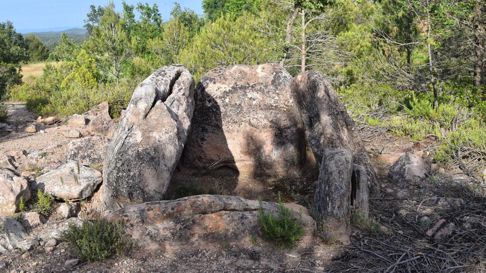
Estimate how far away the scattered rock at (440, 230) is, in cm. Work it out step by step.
Edge pixels: (432, 239), (451, 221)
True size ≈ 28.2 cm
Size in pixels = √((451 - 432)² + (239 - 221)²) = 26 px
Focal length ≈ 390 px
Distance = focal length · true size / size in pixels = 390 · 28.2 / 26 = 423.0 cm
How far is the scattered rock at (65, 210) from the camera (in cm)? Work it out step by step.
Edge pixels: (55, 209), (76, 209)
True size ≈ 27.0 cm
Size in pixels = 76 - 55 = 21 px
Distance = focal length · true size / size in pixels = 390 · 27.0 / 21 = 501.4 cm
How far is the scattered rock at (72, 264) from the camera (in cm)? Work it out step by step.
Edge pixels: (64, 264), (79, 261)
True size ≈ 14.2 cm
Size in pixels = √((79 - 64)² + (264 - 261)²) = 15 px
Distance = focal length · true size / size in pixels = 390 · 14.2 / 15 = 369.2 cm
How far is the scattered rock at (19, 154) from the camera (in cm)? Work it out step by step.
Edge pixels: (10, 155), (26, 152)
True size ≈ 29.1 cm
Size in pixels = √((26 - 10)² + (155 - 152)²) = 16 px
Distance = focal length · true size / size in pixels = 390 · 29.1 / 16 = 709.3 cm
